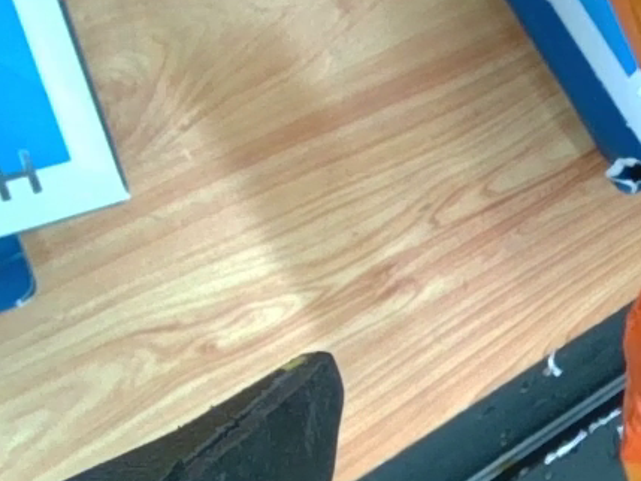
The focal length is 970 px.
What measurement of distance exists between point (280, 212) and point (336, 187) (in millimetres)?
22

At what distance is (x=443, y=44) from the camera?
1.191 ft

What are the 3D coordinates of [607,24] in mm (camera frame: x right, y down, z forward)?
(104, -79, 343)

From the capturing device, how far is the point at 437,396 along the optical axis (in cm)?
38.2

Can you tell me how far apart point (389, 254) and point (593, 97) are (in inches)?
3.81

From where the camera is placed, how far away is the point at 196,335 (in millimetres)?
355

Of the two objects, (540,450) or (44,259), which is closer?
(44,259)

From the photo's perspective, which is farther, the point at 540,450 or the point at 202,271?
the point at 540,450

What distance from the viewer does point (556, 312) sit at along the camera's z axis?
0.392 metres

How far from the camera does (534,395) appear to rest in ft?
1.348

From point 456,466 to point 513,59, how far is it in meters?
0.169

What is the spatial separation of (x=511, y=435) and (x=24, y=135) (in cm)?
22.6

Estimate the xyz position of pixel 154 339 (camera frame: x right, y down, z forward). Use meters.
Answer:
(-0.053, 0.034, 0.352)

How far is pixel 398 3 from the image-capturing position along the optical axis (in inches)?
14.04

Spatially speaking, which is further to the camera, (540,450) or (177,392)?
(540,450)

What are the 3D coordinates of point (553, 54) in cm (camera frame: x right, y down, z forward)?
(8.5, -6.9, 35.1)

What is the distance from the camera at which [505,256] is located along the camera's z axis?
0.382m

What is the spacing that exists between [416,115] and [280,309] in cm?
8.6

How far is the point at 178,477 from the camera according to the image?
10.1 centimetres

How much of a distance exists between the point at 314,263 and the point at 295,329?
0.081 feet

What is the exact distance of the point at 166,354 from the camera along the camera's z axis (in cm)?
35.4
